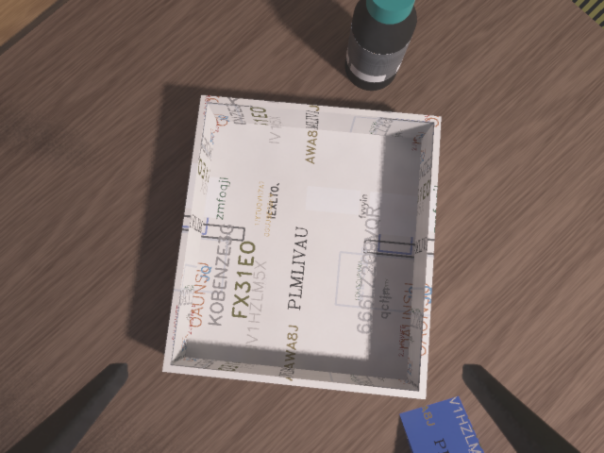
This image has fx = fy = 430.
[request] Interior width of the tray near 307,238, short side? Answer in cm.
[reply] 16.4 cm.
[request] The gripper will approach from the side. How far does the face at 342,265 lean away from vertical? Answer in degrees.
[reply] 90 deg.
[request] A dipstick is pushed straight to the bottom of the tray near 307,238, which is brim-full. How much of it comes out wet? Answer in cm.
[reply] 3.5 cm.
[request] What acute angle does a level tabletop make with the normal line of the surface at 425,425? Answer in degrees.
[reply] 62 deg.
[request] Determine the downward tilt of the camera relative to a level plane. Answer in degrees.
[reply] 82 deg.
